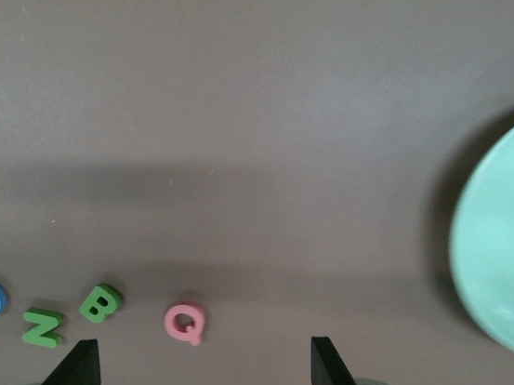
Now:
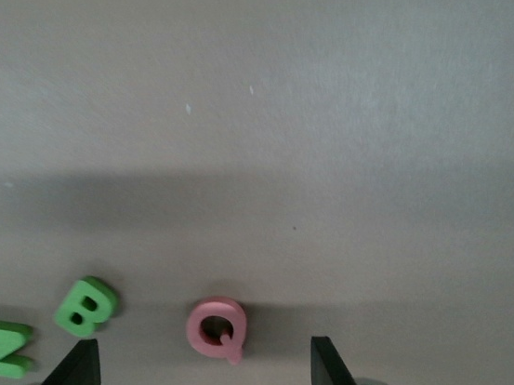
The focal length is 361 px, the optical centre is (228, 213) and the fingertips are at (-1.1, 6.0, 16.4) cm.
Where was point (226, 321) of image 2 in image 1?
[190, 317]
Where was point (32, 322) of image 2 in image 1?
[63, 311]
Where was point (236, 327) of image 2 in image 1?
[197, 321]
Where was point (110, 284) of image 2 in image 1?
[116, 289]
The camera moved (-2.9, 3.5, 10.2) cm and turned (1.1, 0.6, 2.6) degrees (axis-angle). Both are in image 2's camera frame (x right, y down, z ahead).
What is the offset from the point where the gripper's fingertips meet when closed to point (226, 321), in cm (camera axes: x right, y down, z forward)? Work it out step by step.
Same point in image 1: (190, 317)
Lens distortion: small
Without the rotation = (190, 317) rotated by (-1.1, -0.6, -2.6) degrees = (191, 326)
Parallax in x = 191 − 226 = -35 px
Pixels from centre = 191 − 228 = -37 px
Depth = (focal length × move right − pixels from centre × move ahead) ÷ parallax = (361 × (-2.9) − (-37) × 10.2) ÷ (-35) = (-1046.9 − (-377.4)) ÷ (-35) = -669.5 ÷ (-35) = 19.1 cm
Right of the camera = (x − centre x) × depth ÷ focal length = (226 − 228) × 19.1 ÷ 361 = -0.1 cm
Down from the camera = (y − centre y) × depth ÷ focal length = (321 − 213) × 19.1 ÷ 361 = 5.7 cm
From the fingertips = (right, down, depth) − fingertips = (-0.1, 5.7, 19.1) − (-1.1, 6.0, 16.4) = (1.0, -0.3, 2.7) cm
Would the fingertips close on that exact spot? no
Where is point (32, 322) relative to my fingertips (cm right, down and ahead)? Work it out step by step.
Same point in image 1: (63, 311)
Lens distortion: small
Without the rotation = (63, 311) rotated by (-1.1, -0.6, -2.6) degrees = (62, 327)
Parallax in x = 62 − 32 = 30 px
Pixels from centre = 62 − 228 = -166 px
Depth = (focal length × move right − pixels from centre × move ahead) ÷ parallax = (361 × (-2.9) − (-166) × 10.2) ÷ 30 = (-1046.9 − (-1693.2)) ÷ 30 = 646.3 ÷ 30 = 21.5 cm
Right of the camera ≈ -11.9 cm
Down from the camera ≈ 6.6 cm
From the fingertips = (right, down, depth) − fingertips = (-11.9, 6.6, 21.5) − (-1.1, 6.0, 16.4) = (-10.8, 0.6, 5.1) cm
Would the fingertips close on that exact spot? no
